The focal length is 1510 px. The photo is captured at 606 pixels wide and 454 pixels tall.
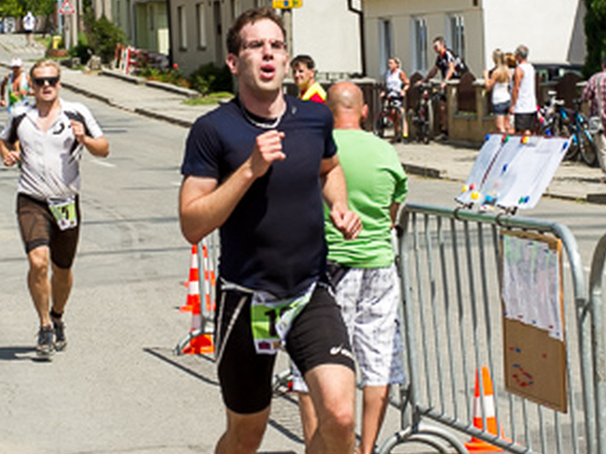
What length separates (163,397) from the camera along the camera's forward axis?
9.19m

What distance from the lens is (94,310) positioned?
12.6 meters

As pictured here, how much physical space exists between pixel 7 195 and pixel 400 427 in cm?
1660

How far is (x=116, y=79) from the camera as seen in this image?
55584 millimetres

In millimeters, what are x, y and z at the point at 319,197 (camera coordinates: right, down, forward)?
(57, -108, 5440)

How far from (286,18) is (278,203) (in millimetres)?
35049

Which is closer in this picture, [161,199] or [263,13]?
[263,13]

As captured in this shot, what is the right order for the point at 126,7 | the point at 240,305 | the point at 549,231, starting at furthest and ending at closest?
the point at 126,7
the point at 549,231
the point at 240,305

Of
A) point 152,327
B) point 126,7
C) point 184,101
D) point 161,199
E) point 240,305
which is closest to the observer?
point 240,305

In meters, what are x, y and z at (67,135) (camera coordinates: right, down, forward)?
(-1.64, -0.64, 10.45)

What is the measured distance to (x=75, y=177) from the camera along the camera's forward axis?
416 inches

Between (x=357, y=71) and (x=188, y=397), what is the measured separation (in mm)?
42036

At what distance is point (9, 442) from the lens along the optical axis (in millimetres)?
8149

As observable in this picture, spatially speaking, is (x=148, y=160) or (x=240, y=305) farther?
(x=148, y=160)

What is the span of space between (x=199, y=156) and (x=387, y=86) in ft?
89.4

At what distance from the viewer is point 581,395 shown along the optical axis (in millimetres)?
6362

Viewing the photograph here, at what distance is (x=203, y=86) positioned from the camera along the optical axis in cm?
4832

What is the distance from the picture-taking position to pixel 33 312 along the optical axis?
504 inches

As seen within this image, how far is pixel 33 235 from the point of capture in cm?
1026

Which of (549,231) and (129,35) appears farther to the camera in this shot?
(129,35)

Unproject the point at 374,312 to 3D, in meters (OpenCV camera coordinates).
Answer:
(0.33, 0.39, 7.05)

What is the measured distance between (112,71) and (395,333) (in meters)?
51.9

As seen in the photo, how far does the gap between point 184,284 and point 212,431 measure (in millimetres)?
5582
